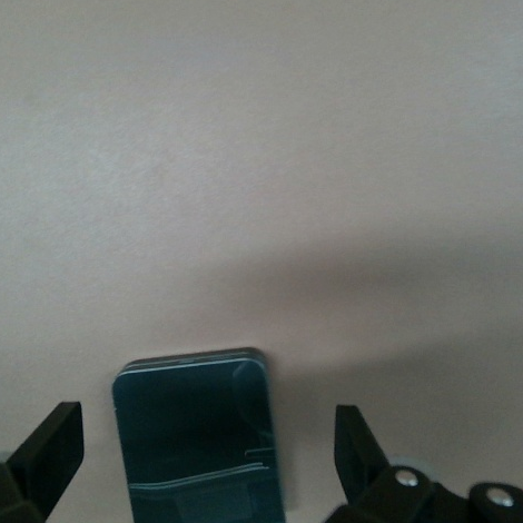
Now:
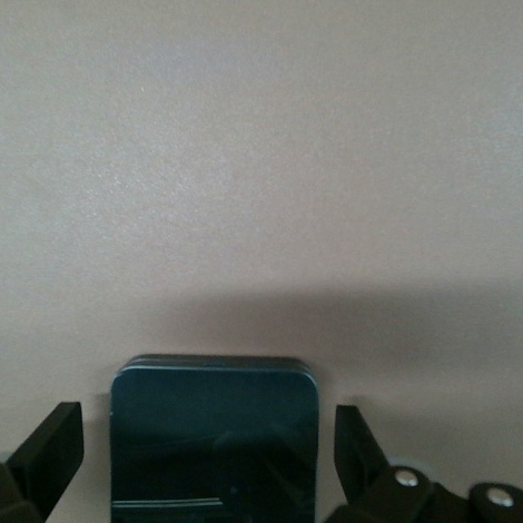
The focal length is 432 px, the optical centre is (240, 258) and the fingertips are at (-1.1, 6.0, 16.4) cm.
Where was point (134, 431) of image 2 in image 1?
[138, 425]
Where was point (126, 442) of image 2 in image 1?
[133, 434]
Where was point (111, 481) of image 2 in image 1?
[125, 468]
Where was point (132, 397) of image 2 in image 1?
[132, 396]
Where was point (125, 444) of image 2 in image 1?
[132, 436]
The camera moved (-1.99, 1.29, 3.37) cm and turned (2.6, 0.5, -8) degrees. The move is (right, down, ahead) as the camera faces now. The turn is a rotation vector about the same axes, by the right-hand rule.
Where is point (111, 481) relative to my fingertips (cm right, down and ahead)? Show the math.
Match in image 1: (125, 468)
Lens distortion: small
With the camera's turn undone = (125, 468) rotated by (-2.6, -0.5, 8) degrees = (88, 474)
Parallax in x = 88 - 111 = -23 px
Pixels from centre = 88 - 240 = -152 px
Depth = (focal length * move right - pixels from centre * move ahead) / parallax = (432 * (-1.99) - (-152) * 3.37) / (-23) = (-859.68 - (-512.24)) / (-23) = -347.44 / (-23) = 15.1 cm
Right of the camera = (x - centre x) * depth / focal length = (111 - 240) * 15.1 / 432 = -4.5 cm
Down from the camera = (y - centre y) * depth / focal length = (481 - 258) * 15.1 / 432 = 7.8 cm
From the fingertips = (right, down, depth) - fingertips = (-4.5, 7.8, 15.1) - (-1.1, 6.0, 16.4) = (-3.4, 1.8, -1.3) cm
Is that point where the fingertips would close? maybe
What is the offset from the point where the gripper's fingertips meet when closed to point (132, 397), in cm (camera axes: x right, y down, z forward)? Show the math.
Match in image 1: (132, 396)
Lens distortion: small
With the camera's turn undone = (132, 396) rotated by (-2.6, -0.5, 8) degrees = (106, 401)
Parallax in x = 106 - 132 = -26 px
Pixels from centre = 106 - 240 = -134 px
Depth = (focal length * move right - pixels from centre * move ahead) / parallax = (432 * (-1.99) - (-134) * 3.37) / (-26) = (-859.68 - (-451.58)) / (-26) = -408.1 / (-26) = 15.7 cm
Right of the camera = (x - centre x) * depth / focal length = (132 - 240) * 15.7 / 432 = -3.9 cm
Down from the camera = (y - centre y) * depth / focal length = (397 - 258) * 15.7 / 432 = 5.1 cm
From the fingertips = (right, down, depth) - fingertips = (-3.9, 5.1, 15.7) - (-1.1, 6.0, 16.4) = (-2.8, -0.9, -0.7) cm
Is that point where the fingertips would close? maybe
